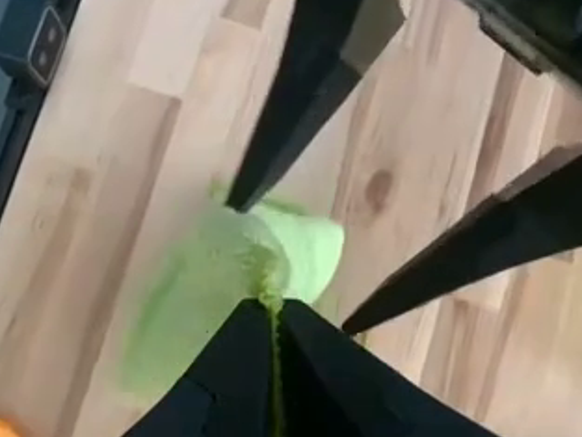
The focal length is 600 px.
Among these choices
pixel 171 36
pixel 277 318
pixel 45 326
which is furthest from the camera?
pixel 171 36

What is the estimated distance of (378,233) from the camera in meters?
0.442

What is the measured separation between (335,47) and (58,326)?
12.31 inches

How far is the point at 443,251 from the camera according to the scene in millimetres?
169

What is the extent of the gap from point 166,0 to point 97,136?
11.3 cm

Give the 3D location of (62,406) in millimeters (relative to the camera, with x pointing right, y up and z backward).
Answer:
(-153, -126, -386)

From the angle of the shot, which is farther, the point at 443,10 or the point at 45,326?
the point at 443,10

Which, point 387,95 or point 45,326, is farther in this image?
point 387,95

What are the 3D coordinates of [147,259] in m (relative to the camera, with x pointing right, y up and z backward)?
(-0.100, -0.028, -0.408)

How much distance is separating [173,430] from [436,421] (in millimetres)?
28

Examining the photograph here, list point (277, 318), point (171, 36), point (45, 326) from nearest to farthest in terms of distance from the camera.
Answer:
1. point (277, 318)
2. point (45, 326)
3. point (171, 36)

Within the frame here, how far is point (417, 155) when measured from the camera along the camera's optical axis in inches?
17.87

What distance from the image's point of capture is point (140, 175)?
1.360ft

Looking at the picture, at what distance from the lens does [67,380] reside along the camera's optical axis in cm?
38.9

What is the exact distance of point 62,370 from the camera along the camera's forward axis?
38.9 cm

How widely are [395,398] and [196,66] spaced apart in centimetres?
39.3

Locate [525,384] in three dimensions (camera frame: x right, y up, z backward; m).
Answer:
(0.164, -0.117, -0.448)

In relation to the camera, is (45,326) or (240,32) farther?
(240,32)

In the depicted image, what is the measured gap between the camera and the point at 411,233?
1.464 feet

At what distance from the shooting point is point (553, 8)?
13.6 centimetres

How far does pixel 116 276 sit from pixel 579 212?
1.037ft

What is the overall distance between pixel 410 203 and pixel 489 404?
152 millimetres

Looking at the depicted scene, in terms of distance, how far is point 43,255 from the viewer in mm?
396
